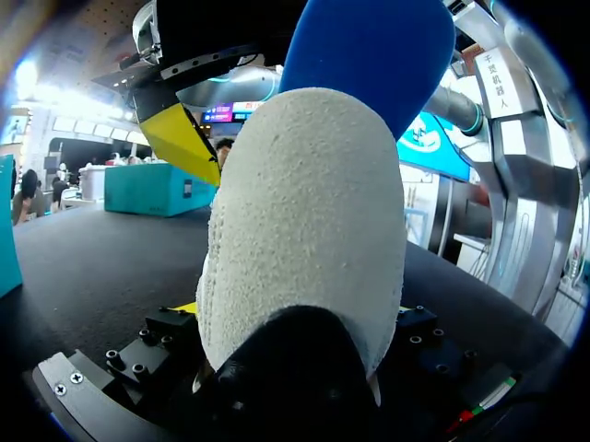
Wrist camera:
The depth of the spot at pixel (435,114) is 37.0 cm.
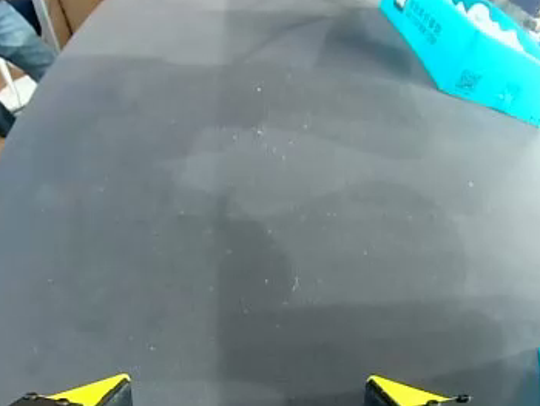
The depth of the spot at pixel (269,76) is 42.1 cm.
